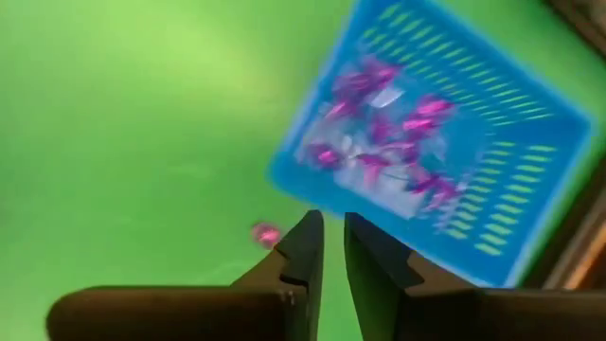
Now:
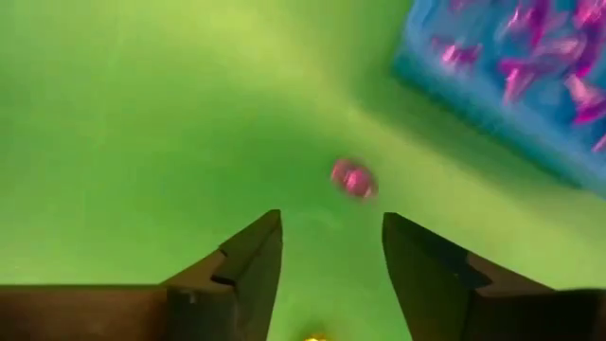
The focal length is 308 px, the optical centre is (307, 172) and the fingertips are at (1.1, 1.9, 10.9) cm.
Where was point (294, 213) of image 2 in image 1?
[222, 261]
